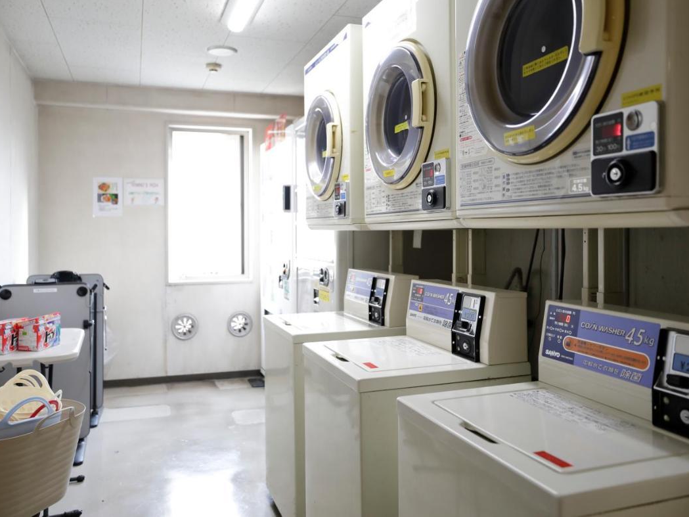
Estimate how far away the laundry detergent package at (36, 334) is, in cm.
247.9
